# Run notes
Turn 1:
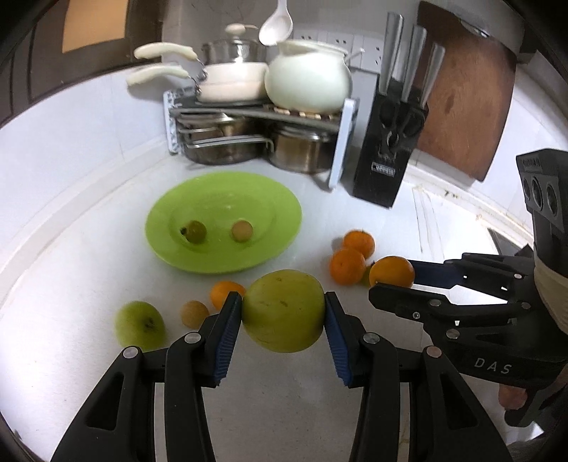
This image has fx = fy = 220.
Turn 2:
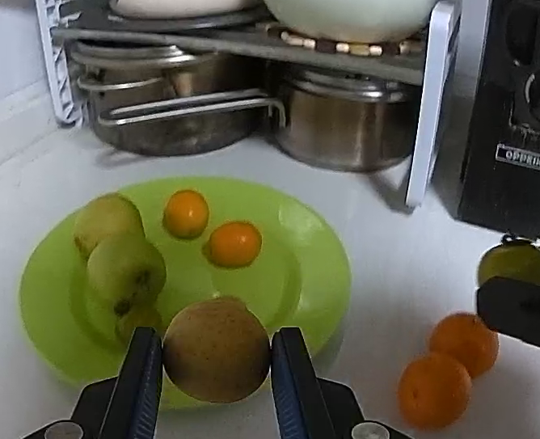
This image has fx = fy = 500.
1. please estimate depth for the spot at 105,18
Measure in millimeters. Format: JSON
{"estimate_mm": 446}
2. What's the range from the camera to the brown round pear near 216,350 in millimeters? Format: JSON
{"estimate_mm": 116}
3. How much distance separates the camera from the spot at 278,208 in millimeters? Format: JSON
{"estimate_mm": 384}
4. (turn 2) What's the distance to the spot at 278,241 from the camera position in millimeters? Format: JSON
{"estimate_mm": 364}
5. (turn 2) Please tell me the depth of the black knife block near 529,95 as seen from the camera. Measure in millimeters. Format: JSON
{"estimate_mm": 329}
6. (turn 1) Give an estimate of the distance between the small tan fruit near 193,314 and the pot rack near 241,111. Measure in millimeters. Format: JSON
{"estimate_mm": 334}
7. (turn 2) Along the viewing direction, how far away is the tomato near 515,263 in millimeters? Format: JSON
{"estimate_mm": 161}
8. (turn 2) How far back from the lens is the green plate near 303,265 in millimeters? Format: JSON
{"estimate_mm": 340}
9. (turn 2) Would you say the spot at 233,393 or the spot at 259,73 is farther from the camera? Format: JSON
{"estimate": "spot at 259,73"}
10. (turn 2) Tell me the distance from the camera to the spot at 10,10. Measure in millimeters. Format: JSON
{"estimate_mm": 438}
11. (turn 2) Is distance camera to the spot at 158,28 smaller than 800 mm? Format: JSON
{"estimate": true}
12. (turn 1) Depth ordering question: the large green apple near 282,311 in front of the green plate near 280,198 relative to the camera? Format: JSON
{"estimate": true}
